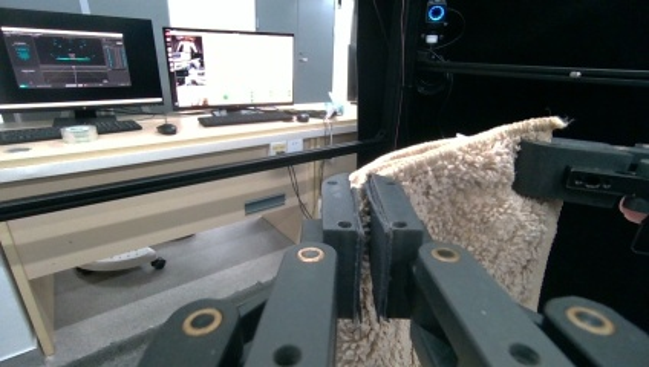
[request] Find the depth of the towel at (475, 207). No need to be exact. Say it as you would aloud.
[reply] six inches
[request] Give me the range from the camera to the point at (89, 225). No need to be exact. Say it as you would aloud.
[reply] forty-six inches
[request] How do the point at (606, 198) and the point at (455, 26) compare, which is closer to the camera?
[reply] the point at (606, 198)
[request] i need the depth for the point at (554, 185)
No need to be exact. Say it as you would aloud.
[reply] six inches
[request] What's the z-distance of the point at (380, 147) from the camera? No need to be exact. Say it as you would aloud.
[reply] fifty-six inches
[request] Is the point at (204, 133) less than 90 inches from the camera? True or false?
[reply] true
[request] Tell me the distance between the towel at (475, 207) and the point at (89, 225). No need to be exact. Say it as you would aloud.
[reply] fifty-four inches
